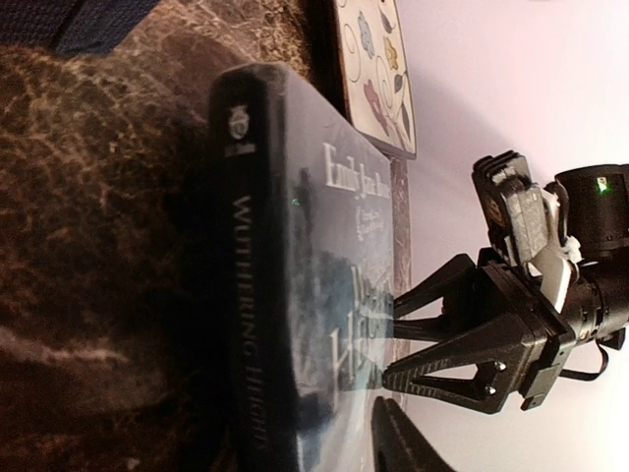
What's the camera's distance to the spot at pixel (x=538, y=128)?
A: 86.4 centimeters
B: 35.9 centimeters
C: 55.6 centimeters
B
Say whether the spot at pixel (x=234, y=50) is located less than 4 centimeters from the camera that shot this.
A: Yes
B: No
B
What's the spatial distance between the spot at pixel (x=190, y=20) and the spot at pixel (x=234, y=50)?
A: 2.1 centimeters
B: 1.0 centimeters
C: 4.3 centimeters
A
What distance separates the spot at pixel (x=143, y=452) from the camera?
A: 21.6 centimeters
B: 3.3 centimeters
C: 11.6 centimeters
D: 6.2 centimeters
D
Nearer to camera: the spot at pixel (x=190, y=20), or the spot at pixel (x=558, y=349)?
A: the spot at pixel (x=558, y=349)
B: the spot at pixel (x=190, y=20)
B
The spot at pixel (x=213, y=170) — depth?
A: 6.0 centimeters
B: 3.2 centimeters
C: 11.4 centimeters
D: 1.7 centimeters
A
